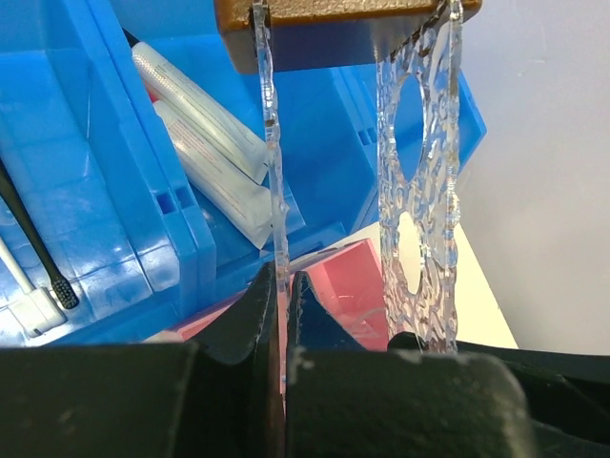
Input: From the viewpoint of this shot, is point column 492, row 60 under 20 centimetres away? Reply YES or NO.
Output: NO
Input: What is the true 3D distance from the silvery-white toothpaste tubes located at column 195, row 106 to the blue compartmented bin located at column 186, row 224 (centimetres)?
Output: It's about 14.1 centimetres.
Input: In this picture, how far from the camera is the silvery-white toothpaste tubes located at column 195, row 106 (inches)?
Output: The silvery-white toothpaste tubes located at column 195, row 106 sits about 11.8 inches away.
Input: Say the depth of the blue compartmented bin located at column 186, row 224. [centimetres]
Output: I'd estimate 20.0 centimetres.
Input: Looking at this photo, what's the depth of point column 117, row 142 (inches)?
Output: I'd estimate 8.3 inches.
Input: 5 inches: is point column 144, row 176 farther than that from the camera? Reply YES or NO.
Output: YES
